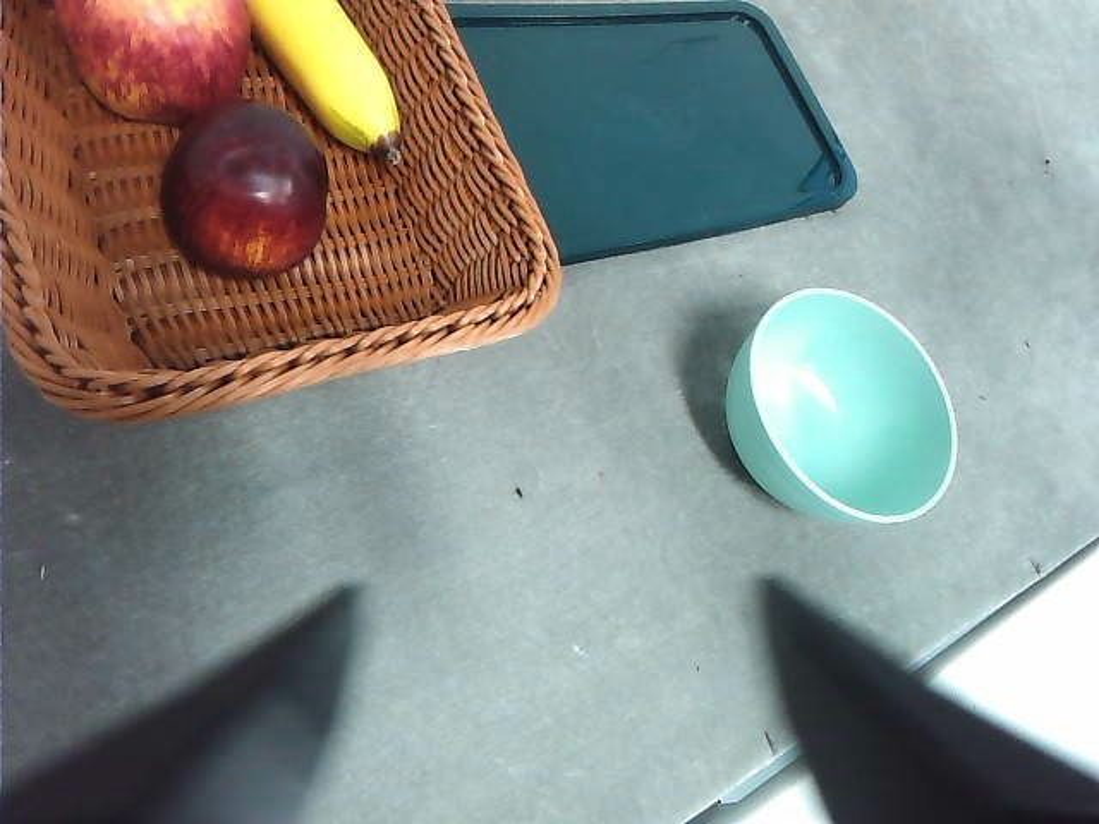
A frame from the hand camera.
Operator: The empty teal bowl width? Reply in plain English.
Robot: Just about 120 millimetres.
Operator: Please identify which of the grey desk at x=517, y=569 and the empty teal bowl is nearest the camera. Reply in plain English.
Robot: The grey desk is the nearer one.
Operator: Is the plum nearer to the camera than the banana, or the other way round? Reply in plain English.
Robot: Closer: the plum
